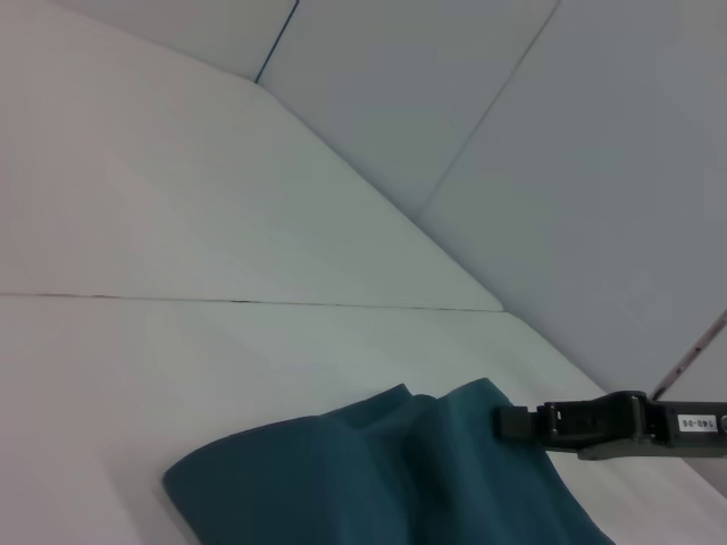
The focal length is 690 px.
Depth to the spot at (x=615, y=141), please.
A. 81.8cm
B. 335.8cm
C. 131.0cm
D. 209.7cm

A

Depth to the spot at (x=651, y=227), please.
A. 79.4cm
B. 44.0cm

A

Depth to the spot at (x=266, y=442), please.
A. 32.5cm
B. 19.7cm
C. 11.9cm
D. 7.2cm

A

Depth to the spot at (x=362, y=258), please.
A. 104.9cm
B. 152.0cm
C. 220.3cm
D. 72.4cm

D

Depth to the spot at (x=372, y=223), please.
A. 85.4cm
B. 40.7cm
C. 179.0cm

A

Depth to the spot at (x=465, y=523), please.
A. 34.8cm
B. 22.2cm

A

